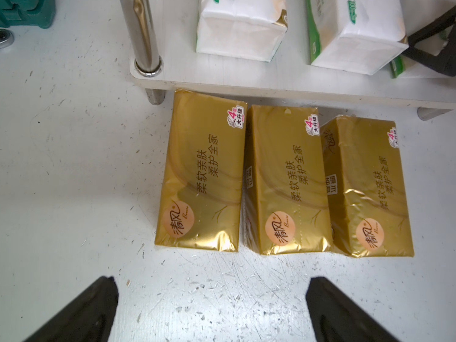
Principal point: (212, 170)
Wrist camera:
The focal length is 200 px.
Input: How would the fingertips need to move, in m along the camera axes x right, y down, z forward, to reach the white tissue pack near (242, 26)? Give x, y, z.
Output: (0.030, -0.186, 0.105)
